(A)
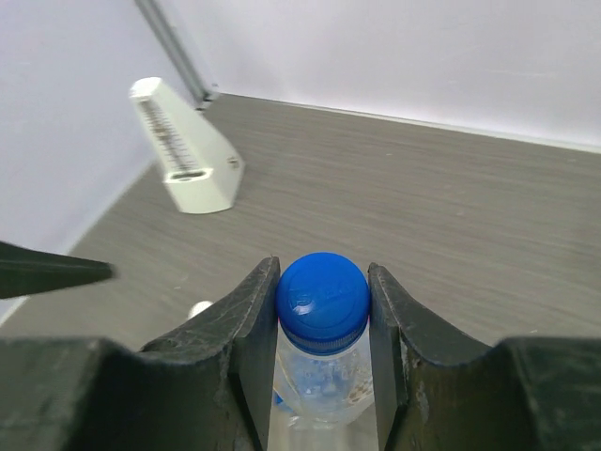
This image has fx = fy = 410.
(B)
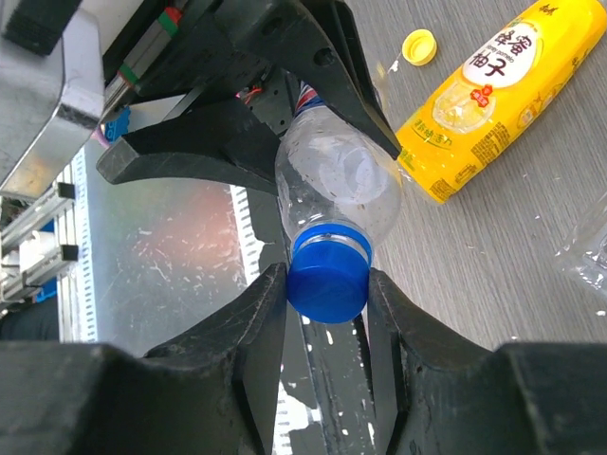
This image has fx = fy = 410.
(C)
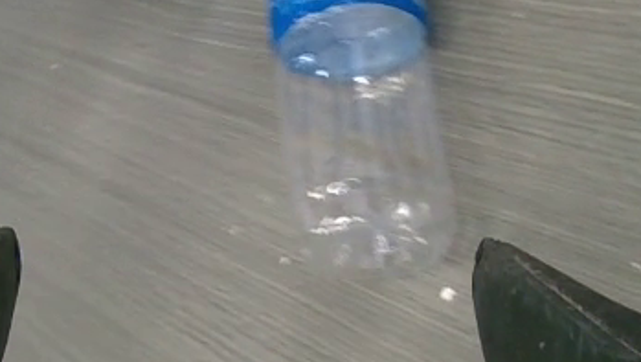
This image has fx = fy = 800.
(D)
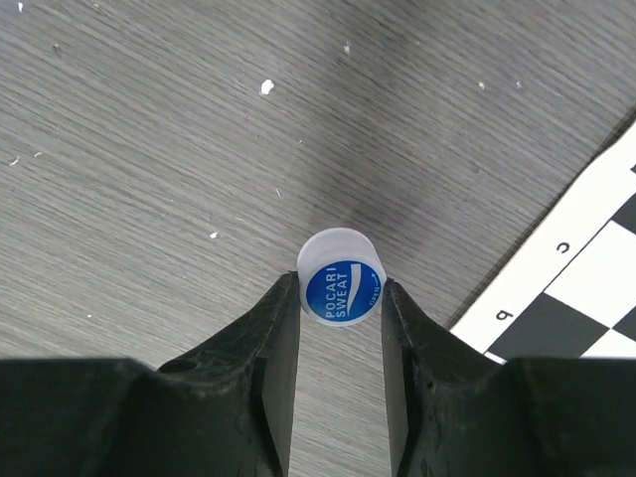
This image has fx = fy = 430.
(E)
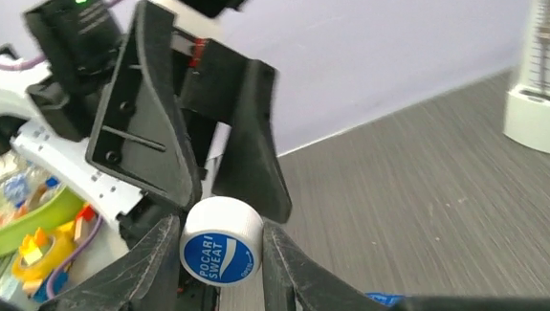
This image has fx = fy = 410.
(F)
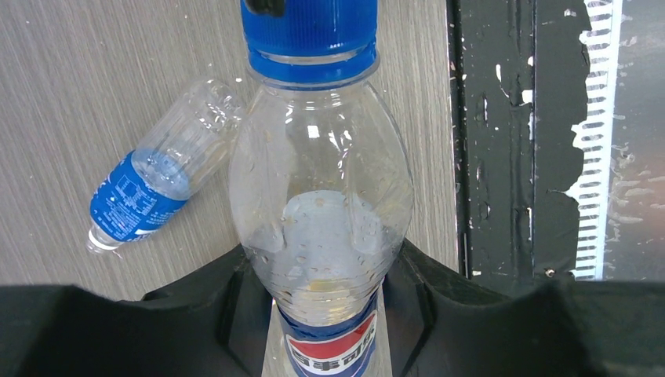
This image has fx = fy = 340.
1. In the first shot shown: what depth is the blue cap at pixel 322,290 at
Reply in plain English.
The z-distance from the camera to the blue cap at pixel 322,290 is 126 mm.
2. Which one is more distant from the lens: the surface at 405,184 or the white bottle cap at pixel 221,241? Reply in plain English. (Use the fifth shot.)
Of the surface at 405,184 and the white bottle cap at pixel 221,241, the camera is farther from the surface at 405,184.
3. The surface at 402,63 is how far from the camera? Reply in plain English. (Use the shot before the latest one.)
The surface at 402,63 is at a depth of 772 mm.
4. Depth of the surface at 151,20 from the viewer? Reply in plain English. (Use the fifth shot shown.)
The camera is separated from the surface at 151,20 by 223 mm.
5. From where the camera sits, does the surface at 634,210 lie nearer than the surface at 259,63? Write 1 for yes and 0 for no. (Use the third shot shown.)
1
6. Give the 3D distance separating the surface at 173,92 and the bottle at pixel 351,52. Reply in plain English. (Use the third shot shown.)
A string stretched from the surface at 173,92 to the bottle at pixel 351,52 would measure 156 mm.
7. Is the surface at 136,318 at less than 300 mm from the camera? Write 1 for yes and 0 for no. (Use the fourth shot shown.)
1
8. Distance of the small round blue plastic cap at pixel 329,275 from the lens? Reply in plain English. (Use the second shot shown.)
The z-distance from the camera to the small round blue plastic cap at pixel 329,275 is 136 mm.
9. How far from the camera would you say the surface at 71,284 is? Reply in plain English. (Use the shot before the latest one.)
The distance between the lens and the surface at 71,284 is 704 mm.
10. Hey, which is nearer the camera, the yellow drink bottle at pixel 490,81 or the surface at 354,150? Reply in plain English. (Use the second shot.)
In the depth comparison of the yellow drink bottle at pixel 490,81 and the surface at 354,150, the closer one is the surface at 354,150.
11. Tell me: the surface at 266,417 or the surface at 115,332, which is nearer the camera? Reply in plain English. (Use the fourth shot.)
In the depth comparison of the surface at 266,417 and the surface at 115,332, the closer one is the surface at 266,417.
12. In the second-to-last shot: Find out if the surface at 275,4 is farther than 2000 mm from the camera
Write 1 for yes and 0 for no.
0
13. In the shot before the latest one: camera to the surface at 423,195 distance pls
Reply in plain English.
The z-distance from the camera to the surface at 423,195 is 563 mm.
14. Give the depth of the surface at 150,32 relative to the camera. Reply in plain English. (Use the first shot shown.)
The range from the camera to the surface at 150,32 is 792 mm.
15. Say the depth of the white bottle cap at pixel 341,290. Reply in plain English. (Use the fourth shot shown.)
As far as I can tell, the white bottle cap at pixel 341,290 is 137 mm from the camera.
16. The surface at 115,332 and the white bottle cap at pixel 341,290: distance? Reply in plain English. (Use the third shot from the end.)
The distance from the surface at 115,332 to the white bottle cap at pixel 341,290 is 126 mm.
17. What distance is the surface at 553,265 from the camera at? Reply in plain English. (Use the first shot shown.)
As far as I can tell, the surface at 553,265 is 424 mm from the camera.
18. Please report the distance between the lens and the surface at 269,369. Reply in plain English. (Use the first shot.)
The camera is separated from the surface at 269,369 by 116 mm.
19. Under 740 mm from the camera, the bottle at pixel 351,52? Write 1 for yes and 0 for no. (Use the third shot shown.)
1
